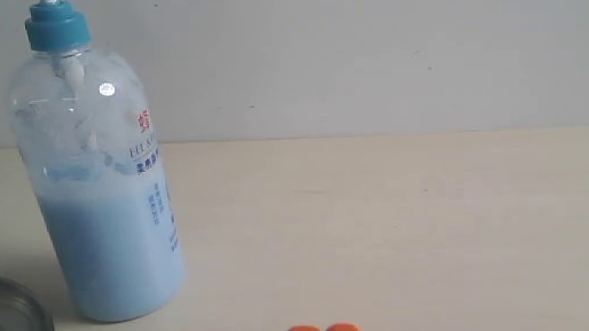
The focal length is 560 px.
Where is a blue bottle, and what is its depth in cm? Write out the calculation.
Pixel: (79, 108)
Edges: (22, 155), (150, 117)
Apparent size = √((150 - 22)² + (155 - 117)²) = 134 px
Physical size ≈ 8.4 cm
Distance from the camera = focal length × physical size / apparent size = 560 × 8.4 / 134 = 35.1 cm
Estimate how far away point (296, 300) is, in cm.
44.0
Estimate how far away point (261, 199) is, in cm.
58.2
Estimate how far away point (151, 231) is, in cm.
40.9
